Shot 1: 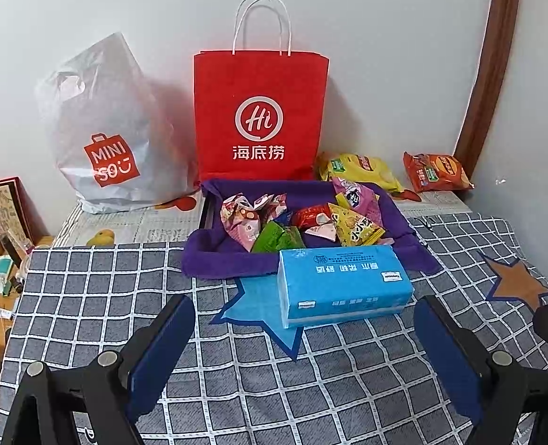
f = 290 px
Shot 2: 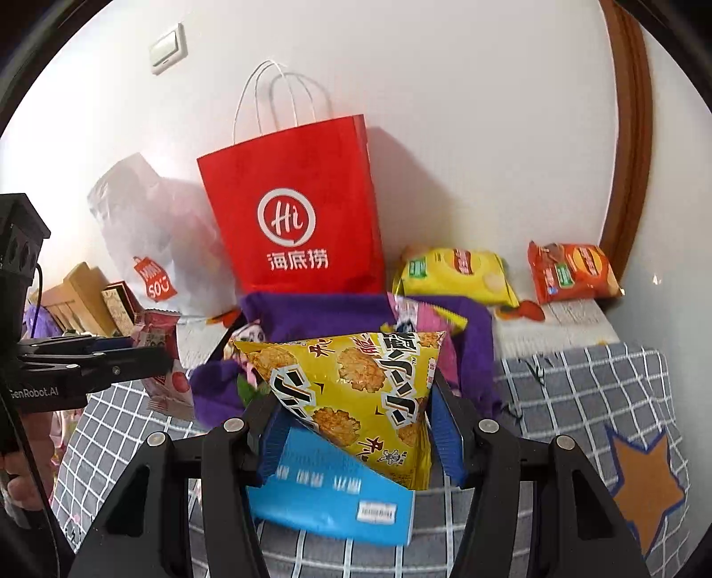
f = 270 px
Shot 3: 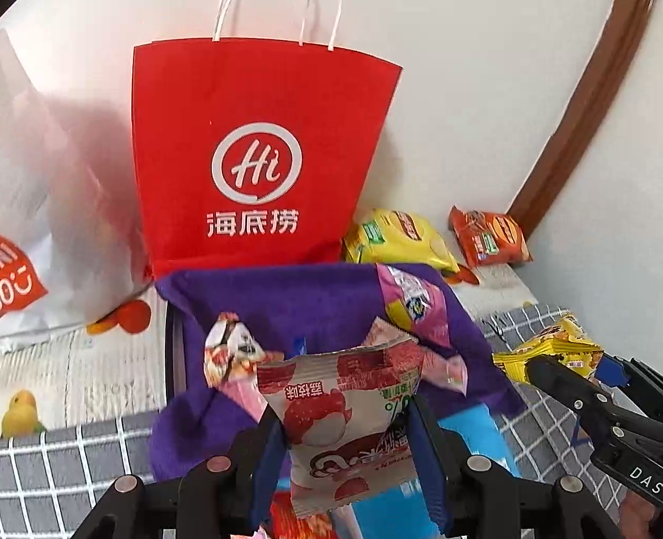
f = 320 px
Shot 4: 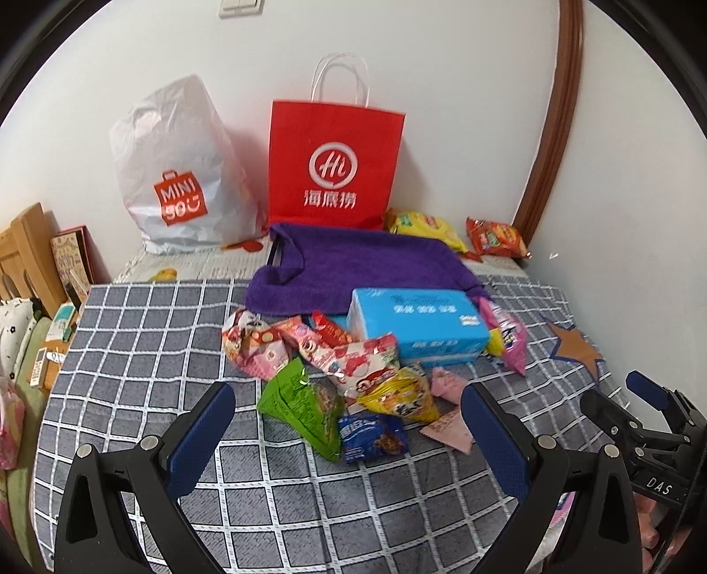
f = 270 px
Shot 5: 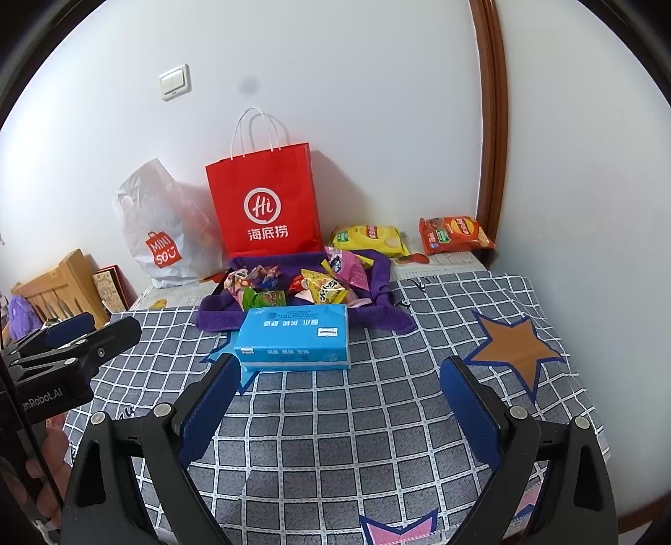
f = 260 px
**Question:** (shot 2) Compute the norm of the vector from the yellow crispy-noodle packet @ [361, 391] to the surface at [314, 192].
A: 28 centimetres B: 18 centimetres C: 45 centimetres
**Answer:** A

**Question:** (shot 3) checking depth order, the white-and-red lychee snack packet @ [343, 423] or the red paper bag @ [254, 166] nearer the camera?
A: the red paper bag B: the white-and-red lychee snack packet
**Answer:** B

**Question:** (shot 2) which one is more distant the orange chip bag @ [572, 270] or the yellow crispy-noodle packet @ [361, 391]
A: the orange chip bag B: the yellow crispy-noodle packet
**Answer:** A

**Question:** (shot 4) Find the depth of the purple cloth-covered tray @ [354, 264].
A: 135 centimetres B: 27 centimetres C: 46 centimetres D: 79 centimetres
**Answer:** C

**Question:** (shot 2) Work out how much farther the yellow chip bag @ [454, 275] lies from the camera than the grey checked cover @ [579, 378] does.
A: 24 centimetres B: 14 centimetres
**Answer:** B

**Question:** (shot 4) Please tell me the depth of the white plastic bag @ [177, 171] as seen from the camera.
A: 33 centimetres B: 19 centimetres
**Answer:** A

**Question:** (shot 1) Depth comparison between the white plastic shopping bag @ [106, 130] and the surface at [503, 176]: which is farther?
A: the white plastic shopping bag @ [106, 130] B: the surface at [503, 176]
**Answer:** B

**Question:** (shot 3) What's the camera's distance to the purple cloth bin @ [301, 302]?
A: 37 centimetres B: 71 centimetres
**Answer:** A

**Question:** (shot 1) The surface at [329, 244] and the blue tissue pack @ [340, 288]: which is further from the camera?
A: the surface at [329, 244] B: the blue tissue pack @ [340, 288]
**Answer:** A

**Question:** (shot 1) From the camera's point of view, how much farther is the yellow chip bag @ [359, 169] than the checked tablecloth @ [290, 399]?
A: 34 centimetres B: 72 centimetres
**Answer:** A

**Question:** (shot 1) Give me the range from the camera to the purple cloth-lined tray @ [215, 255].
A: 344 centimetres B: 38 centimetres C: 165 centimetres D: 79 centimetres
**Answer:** B

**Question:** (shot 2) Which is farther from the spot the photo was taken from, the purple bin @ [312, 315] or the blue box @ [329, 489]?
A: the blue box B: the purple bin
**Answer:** B

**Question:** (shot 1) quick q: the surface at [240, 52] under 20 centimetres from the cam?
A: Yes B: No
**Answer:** B

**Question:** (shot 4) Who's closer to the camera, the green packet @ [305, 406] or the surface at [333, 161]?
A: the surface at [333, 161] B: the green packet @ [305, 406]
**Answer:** B

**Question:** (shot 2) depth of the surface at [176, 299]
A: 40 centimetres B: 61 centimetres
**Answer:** A

